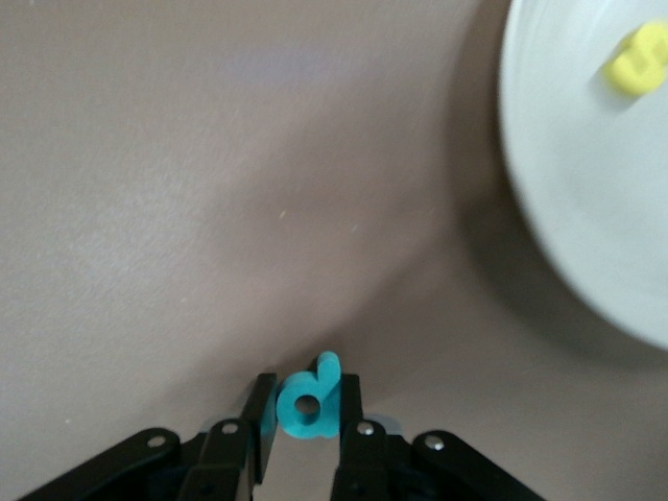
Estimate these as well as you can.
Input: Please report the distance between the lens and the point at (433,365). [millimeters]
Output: 167 millimeters
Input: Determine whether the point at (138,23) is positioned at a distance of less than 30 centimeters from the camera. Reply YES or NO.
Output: YES
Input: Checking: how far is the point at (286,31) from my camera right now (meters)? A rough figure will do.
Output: 0.15 meters
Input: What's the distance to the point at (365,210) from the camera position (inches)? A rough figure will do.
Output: 6 inches
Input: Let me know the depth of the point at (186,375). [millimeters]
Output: 160 millimeters
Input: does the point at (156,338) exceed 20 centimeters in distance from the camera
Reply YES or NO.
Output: NO
